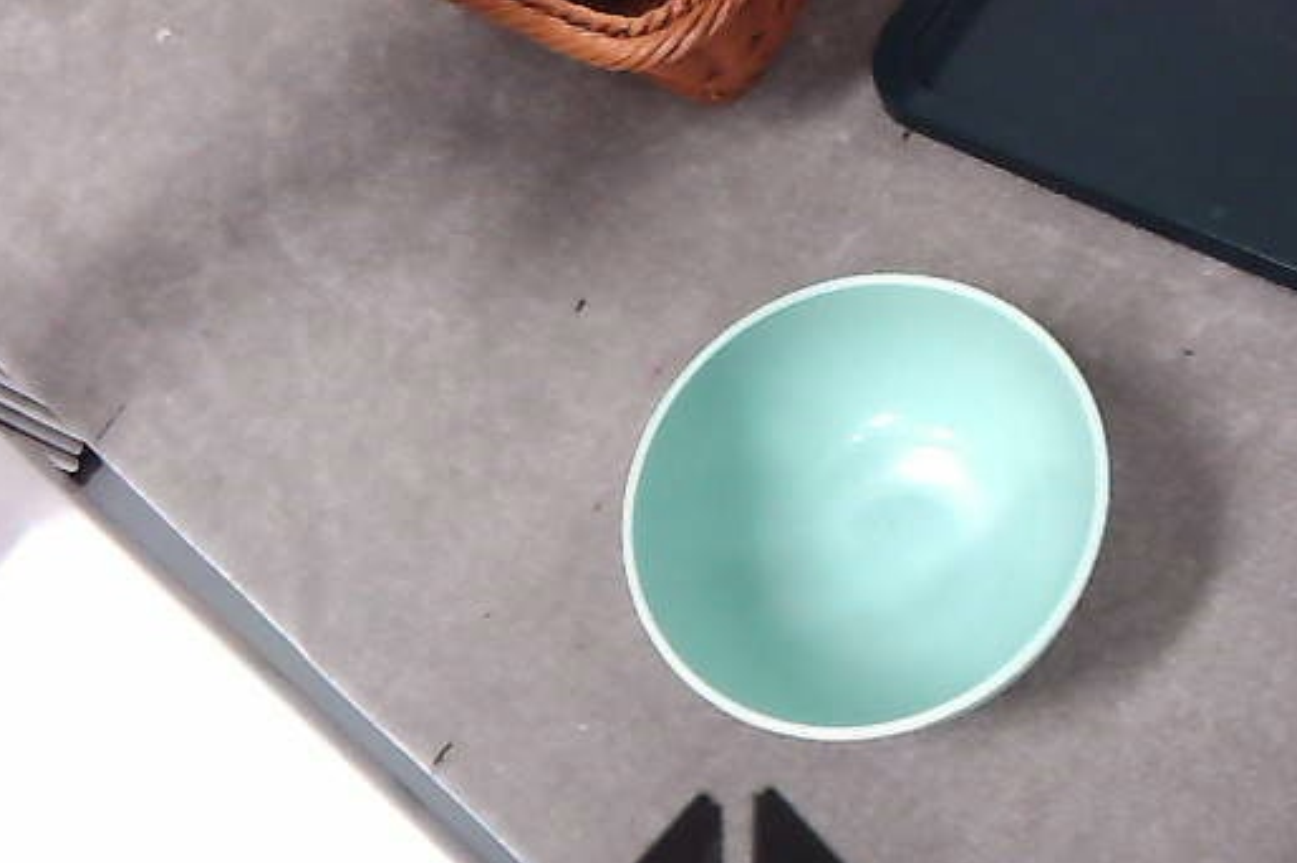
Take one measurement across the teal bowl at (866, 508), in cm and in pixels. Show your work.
Real size ≈ 11.5 cm
Edge pixels: (624, 507), (1106, 507)
Size in the image = 1106 - 624 = 482 px
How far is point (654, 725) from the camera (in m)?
0.336
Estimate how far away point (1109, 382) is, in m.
0.320
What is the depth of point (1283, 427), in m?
0.298
